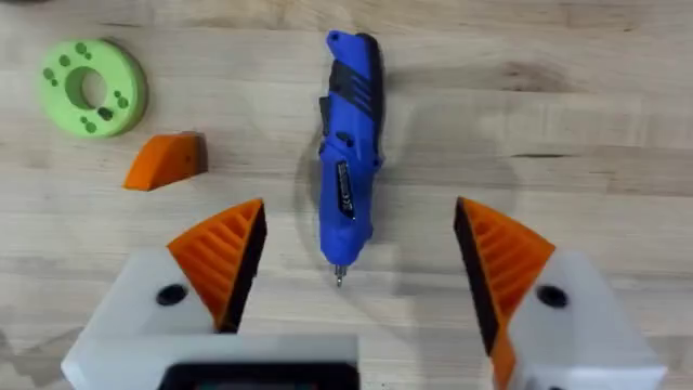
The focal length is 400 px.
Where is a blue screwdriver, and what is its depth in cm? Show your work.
Position in the image: (349, 163)
Endpoints: (349, 266), (353, 34)
Span in the image = sqrt((353 - 349)**2 + (266 - 34)**2) = 232 px
Real span ~ 19.9 cm
Depth = focal length * real span / span in the image = 400 * 19.9 / 232 = 34.3 cm
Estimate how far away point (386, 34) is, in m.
0.357
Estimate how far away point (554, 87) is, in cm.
36.0
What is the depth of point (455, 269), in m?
0.392
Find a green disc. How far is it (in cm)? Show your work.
Position in the image: (92, 88)
Endpoints: (92, 39), (92, 137)
Span in the image = 137 - 39 = 98 px
Real span ~ 8.5 cm
Depth = focal length * real span / span in the image = 400 * 8.5 / 98 = 34.7 cm
